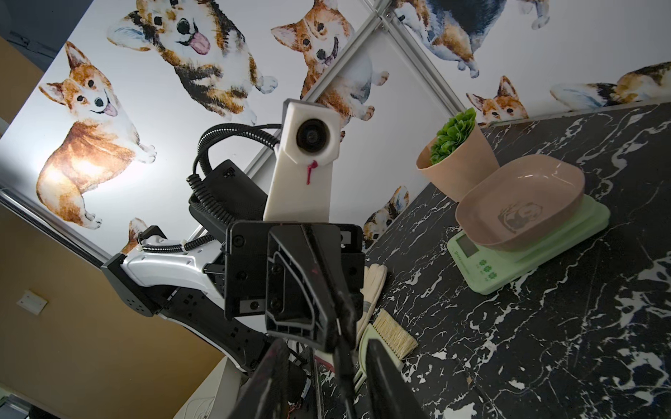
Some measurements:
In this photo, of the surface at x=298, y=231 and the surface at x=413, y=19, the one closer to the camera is the surface at x=298, y=231.
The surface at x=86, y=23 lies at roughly 59.1 centimeters from the camera.
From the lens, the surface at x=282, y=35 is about 66.1 centimeters away.
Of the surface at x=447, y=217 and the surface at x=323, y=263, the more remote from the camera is the surface at x=447, y=217.
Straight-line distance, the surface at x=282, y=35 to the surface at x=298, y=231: 69.9 centimeters.
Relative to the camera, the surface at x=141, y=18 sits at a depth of 60.5 centimeters.
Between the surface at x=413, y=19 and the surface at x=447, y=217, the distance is 49.6 centimeters.
